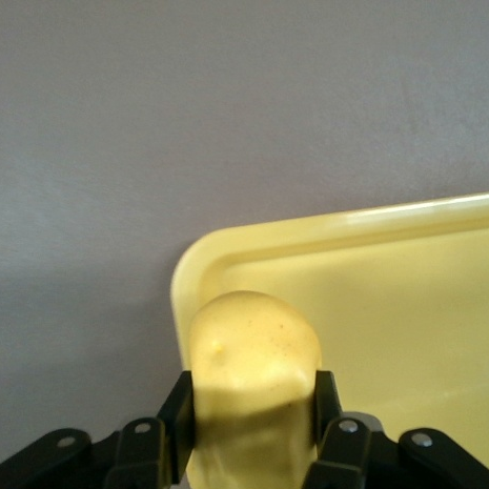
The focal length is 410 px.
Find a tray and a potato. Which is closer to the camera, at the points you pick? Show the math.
Tray: at (447, 314), depth ≈ 26.7 cm
Potato: at (251, 391), depth ≈ 12.9 cm
Comparison: 12.9 < 26.7
Answer: potato
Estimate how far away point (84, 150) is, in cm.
24.7
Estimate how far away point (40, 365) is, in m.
0.257
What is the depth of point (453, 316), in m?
0.267
